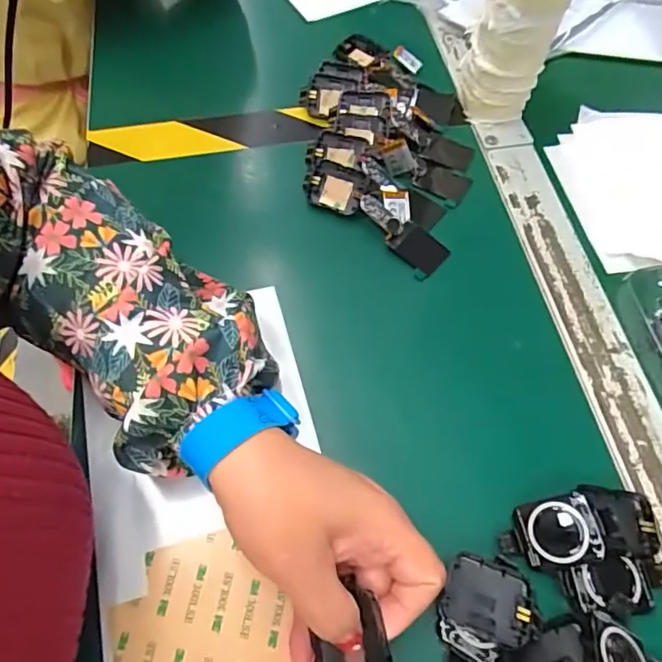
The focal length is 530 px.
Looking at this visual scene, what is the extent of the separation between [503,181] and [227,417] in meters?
0.285

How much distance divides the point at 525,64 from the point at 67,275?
1.100 ft

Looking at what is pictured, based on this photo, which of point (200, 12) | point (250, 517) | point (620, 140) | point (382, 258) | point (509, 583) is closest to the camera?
point (250, 517)

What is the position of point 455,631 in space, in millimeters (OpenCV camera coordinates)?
(59, 143, 250)

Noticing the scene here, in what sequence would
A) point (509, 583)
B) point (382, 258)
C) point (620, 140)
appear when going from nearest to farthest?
point (509, 583) < point (382, 258) < point (620, 140)

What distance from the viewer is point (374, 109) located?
40.0 centimetres

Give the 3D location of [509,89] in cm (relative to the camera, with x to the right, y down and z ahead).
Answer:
(13.3, -18.0, 39.3)

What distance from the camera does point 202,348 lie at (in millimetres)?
238

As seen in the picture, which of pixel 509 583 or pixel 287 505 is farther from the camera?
pixel 509 583

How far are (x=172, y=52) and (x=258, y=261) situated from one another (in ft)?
1.076

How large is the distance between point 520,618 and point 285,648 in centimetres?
11.2

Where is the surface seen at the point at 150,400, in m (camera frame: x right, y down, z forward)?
(-0.080, 0.031, 0.234)

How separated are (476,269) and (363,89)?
6.89 inches

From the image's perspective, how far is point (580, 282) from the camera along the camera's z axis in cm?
35.4

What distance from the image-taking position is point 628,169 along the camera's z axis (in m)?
0.444

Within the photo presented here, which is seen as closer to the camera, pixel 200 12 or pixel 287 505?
pixel 287 505

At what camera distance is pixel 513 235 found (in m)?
0.367

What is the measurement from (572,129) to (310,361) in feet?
0.940

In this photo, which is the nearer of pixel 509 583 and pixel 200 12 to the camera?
pixel 509 583

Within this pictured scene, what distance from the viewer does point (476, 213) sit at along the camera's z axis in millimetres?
379

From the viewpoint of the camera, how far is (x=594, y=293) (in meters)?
0.352

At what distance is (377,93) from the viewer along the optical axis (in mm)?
408

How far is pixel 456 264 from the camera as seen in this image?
1.175 feet
